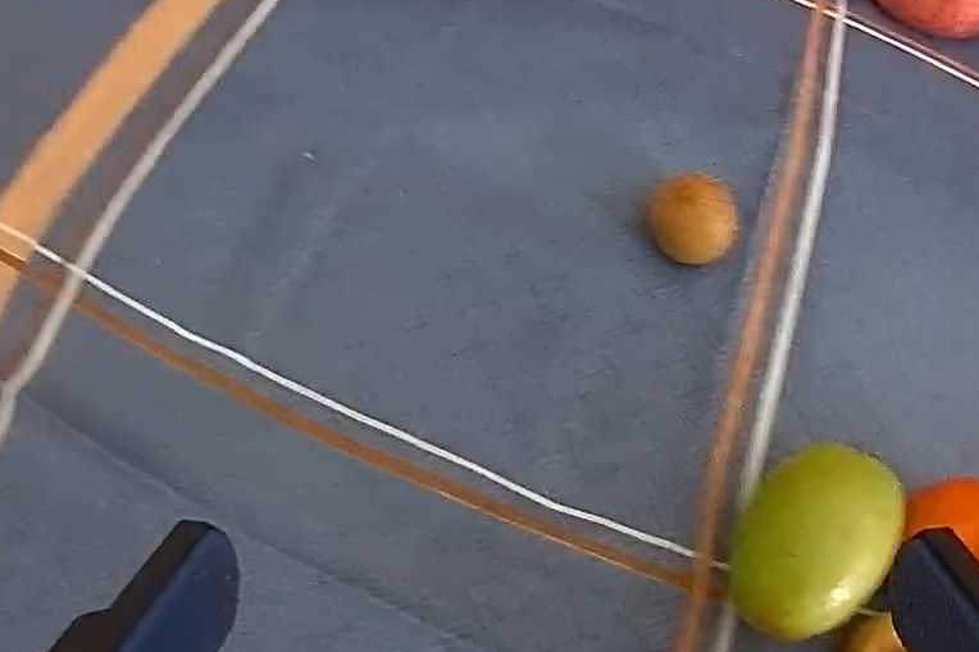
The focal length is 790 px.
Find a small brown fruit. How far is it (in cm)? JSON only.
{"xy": [688, 214], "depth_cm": 21.5}
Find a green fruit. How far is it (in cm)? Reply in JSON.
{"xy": [816, 532], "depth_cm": 16.5}
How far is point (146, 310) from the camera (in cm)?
19.7
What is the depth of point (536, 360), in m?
0.208
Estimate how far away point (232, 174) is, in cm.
22.0
